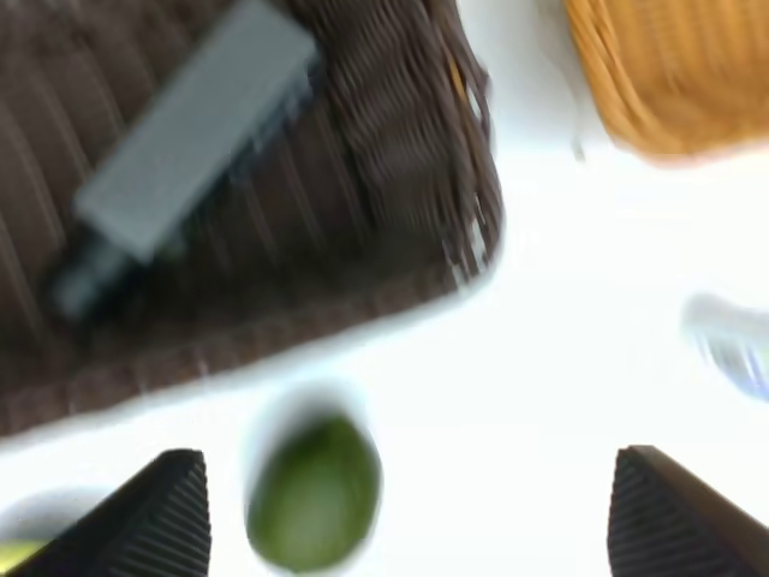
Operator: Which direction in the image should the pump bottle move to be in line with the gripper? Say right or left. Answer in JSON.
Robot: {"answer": "right"}
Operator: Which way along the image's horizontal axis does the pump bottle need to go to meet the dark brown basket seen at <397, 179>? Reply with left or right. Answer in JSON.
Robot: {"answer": "right"}
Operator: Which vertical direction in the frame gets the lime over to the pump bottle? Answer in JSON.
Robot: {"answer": "up"}
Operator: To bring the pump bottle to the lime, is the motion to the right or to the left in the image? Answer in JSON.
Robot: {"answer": "right"}
